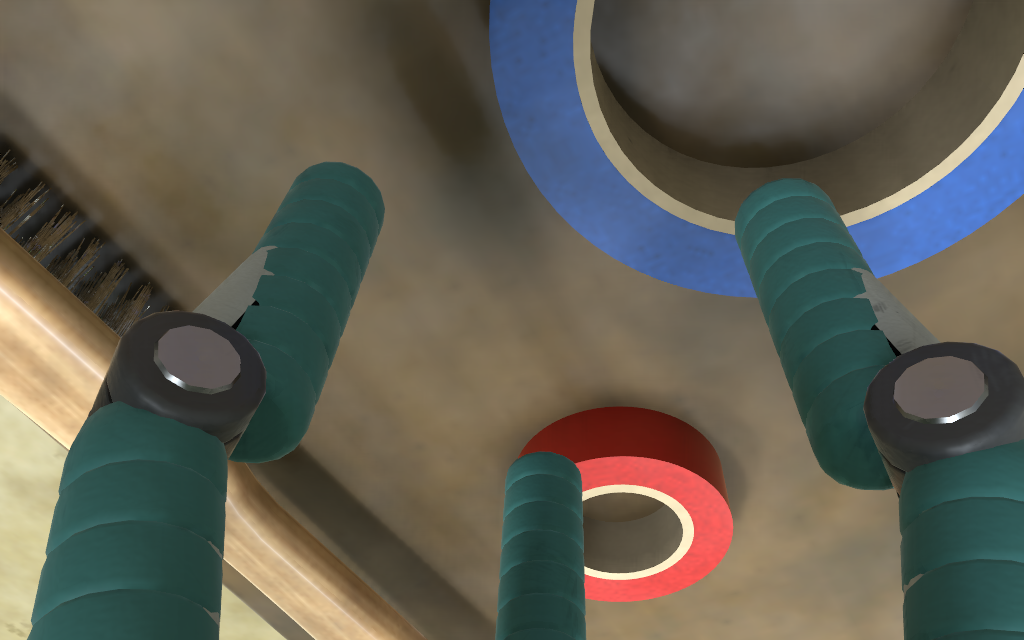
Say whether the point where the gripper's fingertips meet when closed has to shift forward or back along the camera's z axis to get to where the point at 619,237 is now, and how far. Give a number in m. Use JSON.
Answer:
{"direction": "forward", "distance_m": 0.049}

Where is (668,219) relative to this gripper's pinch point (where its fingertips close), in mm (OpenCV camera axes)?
(26, -25, 46)

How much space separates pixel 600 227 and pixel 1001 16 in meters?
0.083

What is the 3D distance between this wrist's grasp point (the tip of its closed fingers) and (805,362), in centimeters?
4.4

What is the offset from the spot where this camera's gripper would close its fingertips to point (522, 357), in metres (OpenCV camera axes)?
(-0.003, 0.005, 0.102)

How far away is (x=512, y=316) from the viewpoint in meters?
0.224

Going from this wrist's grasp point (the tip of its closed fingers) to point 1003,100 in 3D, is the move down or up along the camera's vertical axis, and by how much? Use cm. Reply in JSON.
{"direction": "up", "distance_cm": 4.5}

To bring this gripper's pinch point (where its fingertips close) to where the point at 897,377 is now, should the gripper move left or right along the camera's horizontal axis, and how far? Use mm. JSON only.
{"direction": "right", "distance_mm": 31}

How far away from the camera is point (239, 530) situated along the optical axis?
223 mm

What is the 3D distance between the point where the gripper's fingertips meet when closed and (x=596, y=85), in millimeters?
62

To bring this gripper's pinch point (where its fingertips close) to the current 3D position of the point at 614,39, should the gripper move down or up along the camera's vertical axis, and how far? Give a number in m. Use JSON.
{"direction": "up", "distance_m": 0.063}

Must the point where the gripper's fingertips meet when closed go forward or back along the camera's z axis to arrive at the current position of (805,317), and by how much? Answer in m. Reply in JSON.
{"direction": "back", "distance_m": 0.032}

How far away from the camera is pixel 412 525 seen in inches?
10.82

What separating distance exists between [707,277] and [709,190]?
0.018 meters

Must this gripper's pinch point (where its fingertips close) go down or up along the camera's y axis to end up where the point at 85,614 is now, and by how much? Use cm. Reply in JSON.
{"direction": "down", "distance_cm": 1.7}

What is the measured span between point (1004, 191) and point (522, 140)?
9.4 cm

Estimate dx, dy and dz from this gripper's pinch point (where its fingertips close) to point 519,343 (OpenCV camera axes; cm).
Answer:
(-0.4, 0.1, 9.9)

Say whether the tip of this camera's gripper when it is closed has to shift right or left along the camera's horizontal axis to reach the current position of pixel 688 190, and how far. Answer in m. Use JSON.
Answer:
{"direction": "right", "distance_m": 0.030}

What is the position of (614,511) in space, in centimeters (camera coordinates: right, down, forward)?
(3.1, 5.9, 26.6)

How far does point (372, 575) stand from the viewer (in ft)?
0.955
